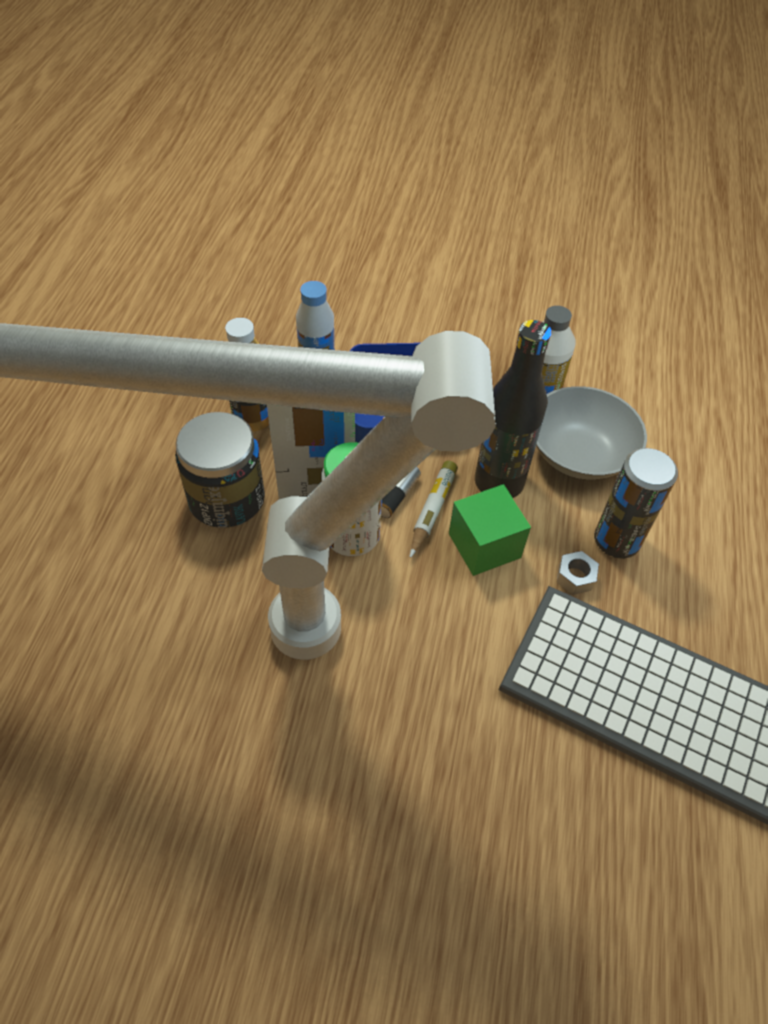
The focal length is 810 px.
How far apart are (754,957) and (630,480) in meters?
0.425

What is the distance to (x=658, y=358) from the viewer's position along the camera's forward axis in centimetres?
109.0

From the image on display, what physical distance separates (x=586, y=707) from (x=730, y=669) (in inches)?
6.20

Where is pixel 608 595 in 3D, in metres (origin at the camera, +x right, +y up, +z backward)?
(0.241, -0.090, -0.874)

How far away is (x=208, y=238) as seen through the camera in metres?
1.209

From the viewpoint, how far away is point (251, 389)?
1.884ft

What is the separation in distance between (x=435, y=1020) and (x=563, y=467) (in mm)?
554

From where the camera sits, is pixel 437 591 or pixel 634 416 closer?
pixel 437 591

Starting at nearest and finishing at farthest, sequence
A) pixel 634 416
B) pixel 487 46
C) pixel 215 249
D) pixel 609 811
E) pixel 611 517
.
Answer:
pixel 609 811 → pixel 611 517 → pixel 634 416 → pixel 215 249 → pixel 487 46

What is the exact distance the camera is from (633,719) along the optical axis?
30.54 inches

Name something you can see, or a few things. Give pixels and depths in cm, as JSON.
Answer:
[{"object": "can", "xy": [635, 502], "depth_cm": 81.7}, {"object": "cube", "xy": [488, 529], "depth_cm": 84.6}]

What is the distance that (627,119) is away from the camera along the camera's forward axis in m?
1.442

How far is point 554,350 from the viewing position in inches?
37.59

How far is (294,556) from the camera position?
671 mm

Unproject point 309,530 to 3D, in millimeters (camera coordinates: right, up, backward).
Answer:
(-60, -15, -662)

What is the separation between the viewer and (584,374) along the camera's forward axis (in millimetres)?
1068

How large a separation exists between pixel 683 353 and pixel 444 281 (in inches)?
13.58

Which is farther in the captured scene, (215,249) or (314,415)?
(215,249)
